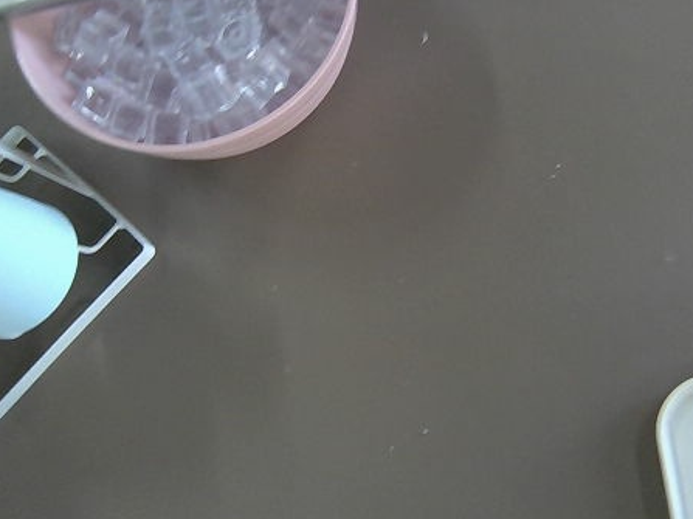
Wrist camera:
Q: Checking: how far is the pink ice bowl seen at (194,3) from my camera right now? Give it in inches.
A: I'd estimate 17 in.
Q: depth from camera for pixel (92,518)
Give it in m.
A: 0.45 m, roughly.
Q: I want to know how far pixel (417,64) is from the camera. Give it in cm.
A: Around 47 cm.
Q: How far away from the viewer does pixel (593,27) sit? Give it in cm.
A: The depth is 45 cm.
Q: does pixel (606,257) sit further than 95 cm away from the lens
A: No.
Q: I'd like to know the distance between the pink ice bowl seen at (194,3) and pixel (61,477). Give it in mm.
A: Estimated: 299 mm.
